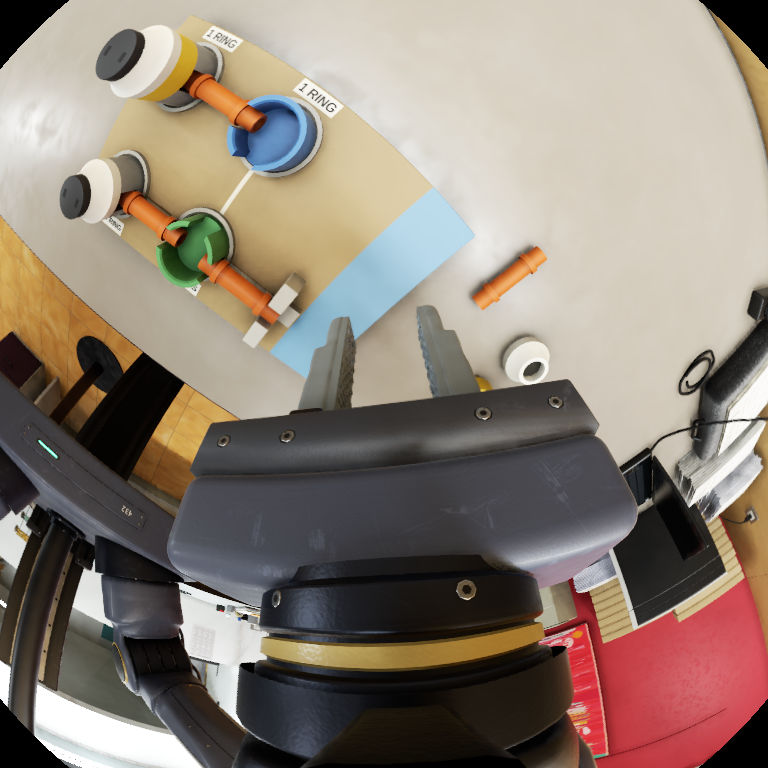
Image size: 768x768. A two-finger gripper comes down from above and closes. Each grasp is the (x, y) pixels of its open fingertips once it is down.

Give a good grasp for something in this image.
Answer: [[257, 275], [324, 300]]

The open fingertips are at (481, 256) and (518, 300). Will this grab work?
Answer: Yes

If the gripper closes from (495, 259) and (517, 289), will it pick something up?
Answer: Yes

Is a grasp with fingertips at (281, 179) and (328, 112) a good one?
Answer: No

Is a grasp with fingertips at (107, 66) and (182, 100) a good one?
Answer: Yes

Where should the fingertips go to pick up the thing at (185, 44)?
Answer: [[215, 129], [252, 84]]

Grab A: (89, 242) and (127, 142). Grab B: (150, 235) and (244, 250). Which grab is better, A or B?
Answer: B

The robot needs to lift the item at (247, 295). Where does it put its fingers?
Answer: [[146, 245], [181, 183]]

